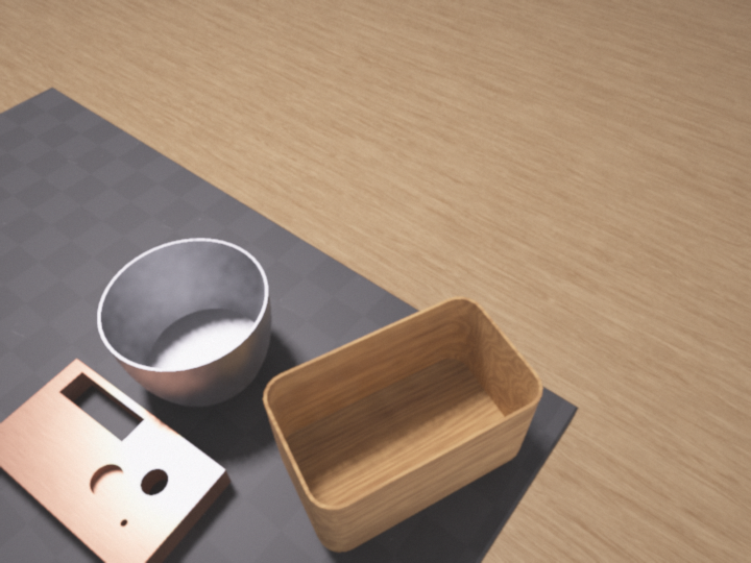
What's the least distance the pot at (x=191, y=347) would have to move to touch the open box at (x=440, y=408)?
About 40 mm

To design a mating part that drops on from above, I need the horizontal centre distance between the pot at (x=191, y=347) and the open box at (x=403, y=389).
About 174 mm

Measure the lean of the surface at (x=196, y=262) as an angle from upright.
About 5 degrees

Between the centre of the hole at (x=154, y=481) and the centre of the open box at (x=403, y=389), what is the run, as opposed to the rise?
About 171 mm

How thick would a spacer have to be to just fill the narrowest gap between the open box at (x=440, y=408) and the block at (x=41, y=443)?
About 38 mm

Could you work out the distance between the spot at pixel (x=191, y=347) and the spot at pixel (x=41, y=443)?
About 125 mm

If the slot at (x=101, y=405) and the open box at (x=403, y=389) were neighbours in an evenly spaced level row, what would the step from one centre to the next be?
About 221 mm

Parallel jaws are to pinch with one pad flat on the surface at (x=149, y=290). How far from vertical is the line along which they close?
About 82 degrees

